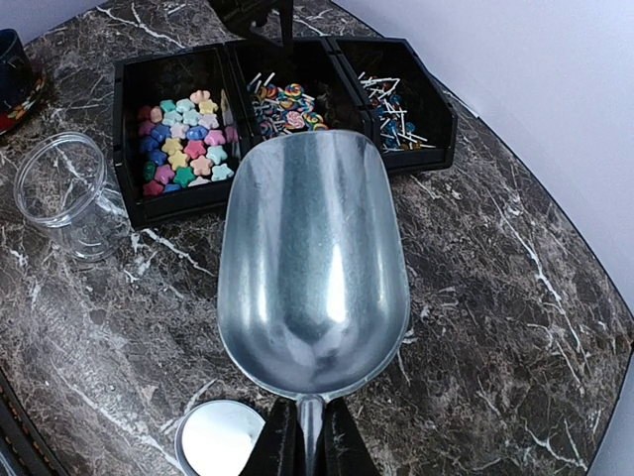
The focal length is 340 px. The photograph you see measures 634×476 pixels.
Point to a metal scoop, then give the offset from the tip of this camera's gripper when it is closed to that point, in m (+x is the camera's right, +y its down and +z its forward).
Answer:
(313, 258), offset (0.002, -0.045, 0.022)

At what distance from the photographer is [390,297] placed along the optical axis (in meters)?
0.107

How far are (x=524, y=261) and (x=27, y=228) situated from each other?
1.998 ft

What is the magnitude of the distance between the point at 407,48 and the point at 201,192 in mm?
320

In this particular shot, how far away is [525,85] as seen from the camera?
0.408 metres

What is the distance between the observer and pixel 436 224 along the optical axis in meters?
0.382

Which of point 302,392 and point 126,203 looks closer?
point 302,392

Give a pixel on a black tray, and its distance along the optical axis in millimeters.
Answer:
[164,206], 286 millimeters

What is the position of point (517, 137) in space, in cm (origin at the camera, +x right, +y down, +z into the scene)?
(34.8, -16.7, 47.2)

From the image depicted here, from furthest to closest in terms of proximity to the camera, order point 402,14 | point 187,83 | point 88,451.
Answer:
point 402,14, point 187,83, point 88,451

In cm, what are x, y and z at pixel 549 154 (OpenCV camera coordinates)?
(39.2, -13.6, 44.4)

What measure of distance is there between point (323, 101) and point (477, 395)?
0.384 meters

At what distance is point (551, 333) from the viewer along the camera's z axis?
0.363 meters

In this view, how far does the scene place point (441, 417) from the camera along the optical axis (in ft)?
0.982

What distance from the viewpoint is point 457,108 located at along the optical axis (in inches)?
18.67

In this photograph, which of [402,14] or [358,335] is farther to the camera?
[402,14]

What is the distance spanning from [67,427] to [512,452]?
1.560 ft

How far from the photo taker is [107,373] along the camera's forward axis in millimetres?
255

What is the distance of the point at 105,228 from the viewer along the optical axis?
30.2cm
